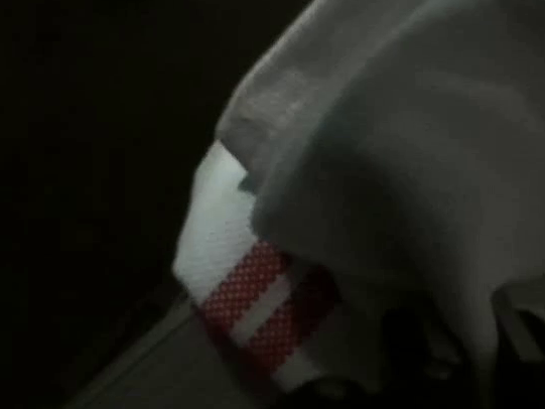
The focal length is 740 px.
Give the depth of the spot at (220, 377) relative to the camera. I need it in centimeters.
approximately 18.0 centimeters
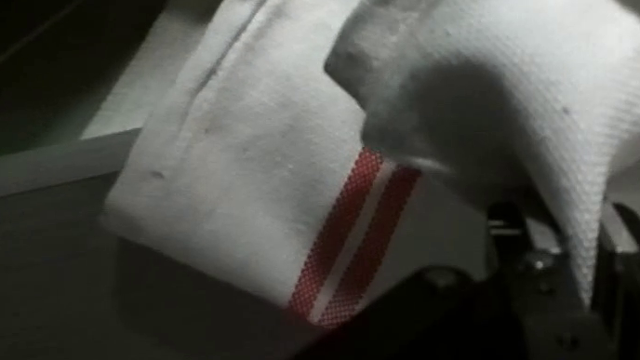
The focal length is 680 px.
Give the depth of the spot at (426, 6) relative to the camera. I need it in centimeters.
approximately 15.1 centimeters
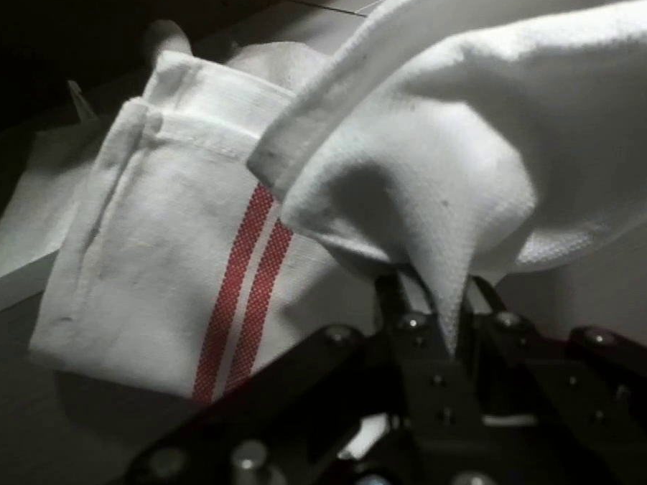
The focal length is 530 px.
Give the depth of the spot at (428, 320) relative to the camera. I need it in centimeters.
approximately 12.8 centimeters
